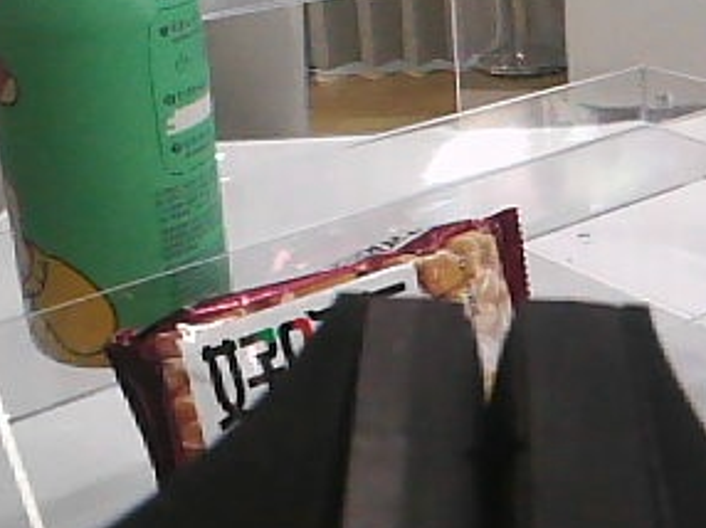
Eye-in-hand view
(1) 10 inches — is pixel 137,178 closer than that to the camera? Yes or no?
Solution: No.
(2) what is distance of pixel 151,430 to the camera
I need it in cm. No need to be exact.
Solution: 36 centimetres.
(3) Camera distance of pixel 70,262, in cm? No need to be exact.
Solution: 39 centimetres.
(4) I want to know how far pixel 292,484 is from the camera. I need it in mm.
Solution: 86 millimetres.
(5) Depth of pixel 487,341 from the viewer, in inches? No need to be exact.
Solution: 16 inches.
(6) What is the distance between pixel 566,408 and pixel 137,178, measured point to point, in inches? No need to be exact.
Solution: 12 inches.
